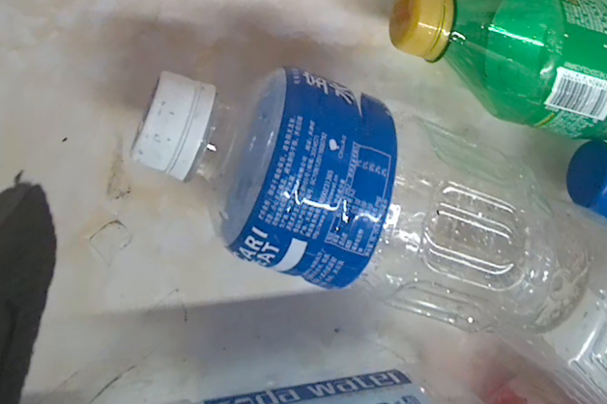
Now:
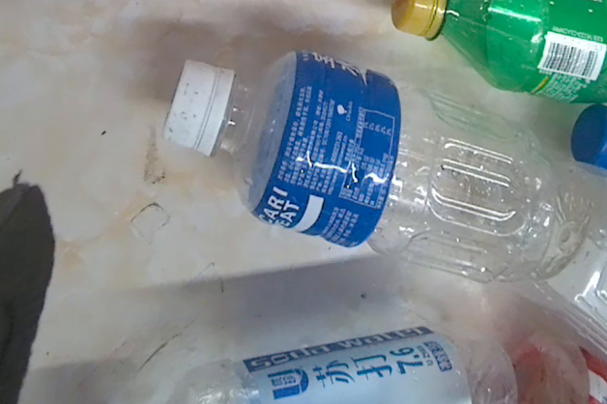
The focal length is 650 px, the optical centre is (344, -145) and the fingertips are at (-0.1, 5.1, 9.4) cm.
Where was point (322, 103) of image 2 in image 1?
[313, 137]
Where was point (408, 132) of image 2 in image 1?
[403, 172]
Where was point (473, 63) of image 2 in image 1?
[470, 86]
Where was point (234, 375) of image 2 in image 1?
out of view
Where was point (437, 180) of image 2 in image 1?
[431, 226]
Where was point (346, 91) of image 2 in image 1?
[339, 123]
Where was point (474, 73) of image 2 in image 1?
[470, 96]
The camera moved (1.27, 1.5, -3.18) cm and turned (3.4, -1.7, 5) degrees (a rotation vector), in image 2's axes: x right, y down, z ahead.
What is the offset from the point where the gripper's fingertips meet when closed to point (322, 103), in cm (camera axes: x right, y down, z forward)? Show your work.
Match in image 1: (313, 137)
Lens distortion: small
Corrected for the turn = (313, 137) rotated by (-3.4, 1.7, -5) degrees = (359, 185)
Disparity in y = 185 − 103 = 82 px
Pixels from centre = 185 − (-145) = 330 px
Depth = (focal length × move down − pixels from centre × move ahead) ÷ disparity = (650 × 1.5 − 330 × (-3.18)) ÷ 82 = (975 − (-1049.4)) ÷ 82 = 2024.4 ÷ 82 = 24.7 cm
Right of the camera ≈ -0.9 cm
Down from the camera ≈ 8.8 cm
Offset = (right, down, depth) − fingertips = (-0.9, 8.8, 24.7) − (-0.1, 5.1, 9.4) = (-0.8, 3.7, 15.3) cm
Would the fingertips close on that exact spot? no
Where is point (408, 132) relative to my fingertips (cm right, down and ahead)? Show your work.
Match in image 1: (403, 172)
Lens distortion: small
Corrected for the turn = (403, 172) rotated by (-3.4, 1.7, -5) degrees = (455, 215)
Disparity in y = 215 − 132 = 83 px
Pixels from centre = 215 − (-145) = 360 px
Depth = (focal length × move down − pixels from centre × move ahead) ÷ disparity = (650 × 1.5 − 360 × (-3.18)) ÷ 83 = (975 − (-1144.8)) ÷ 83 = 2119.8 ÷ 83 = 25.5 cm
Right of the camera ≈ 2.5 cm
Down from the camera ≈ 10.2 cm
Offset = (right, down, depth) − fingertips = (2.5, 10.2, 25.5) − (-0.1, 5.1, 9.4) = (2.6, 5.1, 16.1) cm
Would the fingertips close on that exact spot? no
